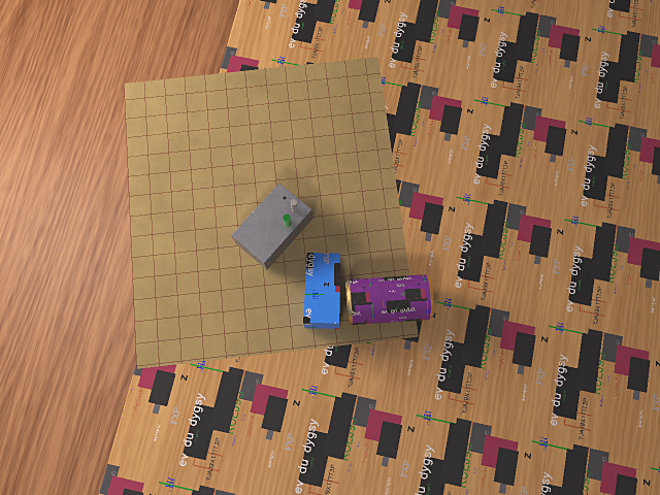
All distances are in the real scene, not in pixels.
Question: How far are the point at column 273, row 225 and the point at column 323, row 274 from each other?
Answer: Approximately 10 centimetres

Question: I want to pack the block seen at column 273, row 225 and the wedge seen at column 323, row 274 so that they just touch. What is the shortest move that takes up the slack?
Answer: Approximately 3 centimetres

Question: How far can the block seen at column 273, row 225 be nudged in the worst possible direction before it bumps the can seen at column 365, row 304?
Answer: Approximately 11 centimetres

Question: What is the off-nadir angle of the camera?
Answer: Approximately 14 degrees

